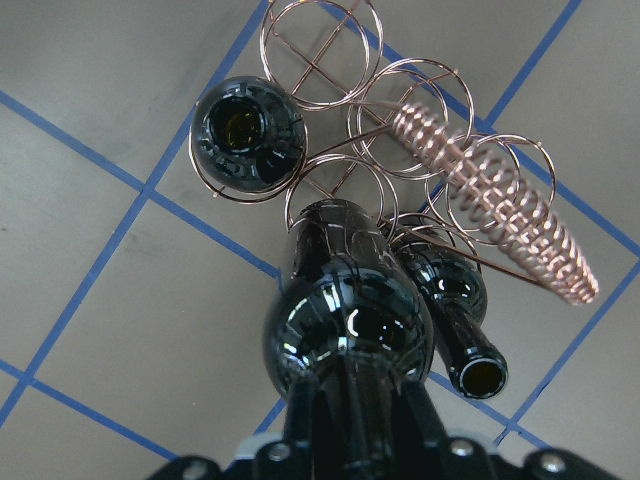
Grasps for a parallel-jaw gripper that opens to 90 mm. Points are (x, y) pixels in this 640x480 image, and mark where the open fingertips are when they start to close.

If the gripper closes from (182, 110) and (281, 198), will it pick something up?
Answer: Yes

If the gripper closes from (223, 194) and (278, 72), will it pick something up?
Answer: Yes

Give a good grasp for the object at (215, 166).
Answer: [[246, 63], [254, 203]]

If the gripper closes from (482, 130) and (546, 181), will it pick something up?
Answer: Yes

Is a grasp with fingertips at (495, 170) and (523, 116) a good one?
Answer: Yes

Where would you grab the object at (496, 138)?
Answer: [[515, 156], [529, 130]]

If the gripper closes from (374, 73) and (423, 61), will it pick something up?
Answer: No

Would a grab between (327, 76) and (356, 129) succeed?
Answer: No

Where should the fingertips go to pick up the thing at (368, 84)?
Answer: [[377, 57], [388, 88]]

